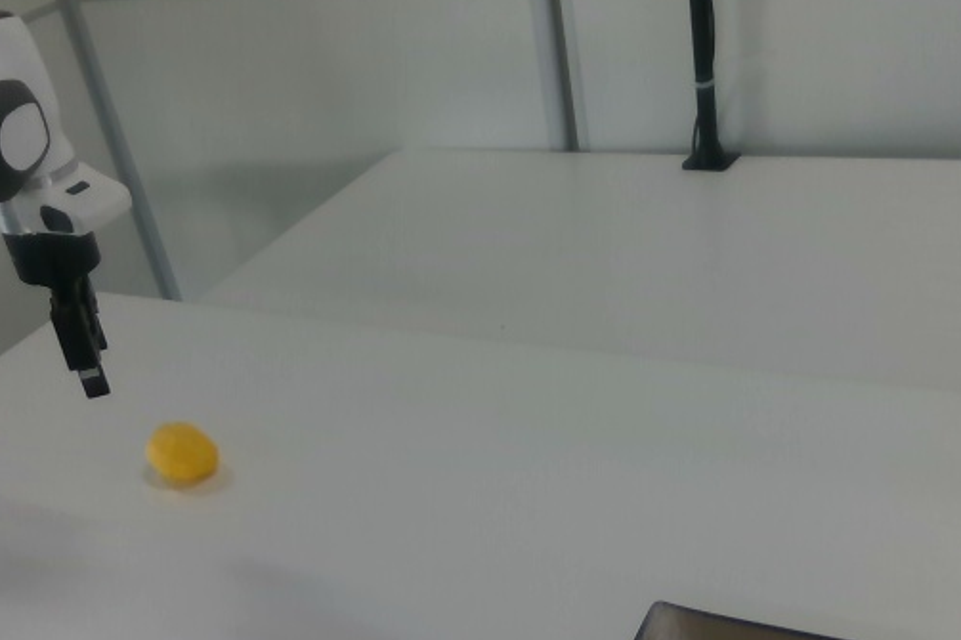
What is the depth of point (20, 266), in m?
1.048
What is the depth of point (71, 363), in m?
1.056
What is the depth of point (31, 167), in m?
0.931
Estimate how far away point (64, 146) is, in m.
1.014
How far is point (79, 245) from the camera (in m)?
1.049
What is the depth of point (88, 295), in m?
1.085
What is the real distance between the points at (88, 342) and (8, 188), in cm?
18.0
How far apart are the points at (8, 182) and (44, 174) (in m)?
0.090
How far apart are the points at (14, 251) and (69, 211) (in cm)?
9.4
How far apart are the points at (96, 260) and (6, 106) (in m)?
0.195
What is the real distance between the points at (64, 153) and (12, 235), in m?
0.096
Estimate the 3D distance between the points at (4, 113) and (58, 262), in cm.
17.3
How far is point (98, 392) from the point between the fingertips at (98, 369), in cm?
5.5
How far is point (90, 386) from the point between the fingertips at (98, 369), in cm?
5.8
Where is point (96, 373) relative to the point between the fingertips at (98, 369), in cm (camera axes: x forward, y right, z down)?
-6.0, 1.7, 0.5
